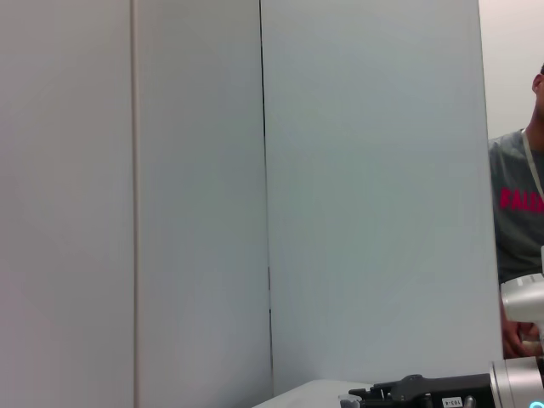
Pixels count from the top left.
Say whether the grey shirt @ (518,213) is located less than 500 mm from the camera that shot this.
no
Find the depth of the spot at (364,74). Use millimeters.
921 mm
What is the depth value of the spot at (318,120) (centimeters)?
95.1 cm
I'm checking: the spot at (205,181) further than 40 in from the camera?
no
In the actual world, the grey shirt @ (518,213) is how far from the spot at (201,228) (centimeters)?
74.1 cm
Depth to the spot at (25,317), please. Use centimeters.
47.9 cm
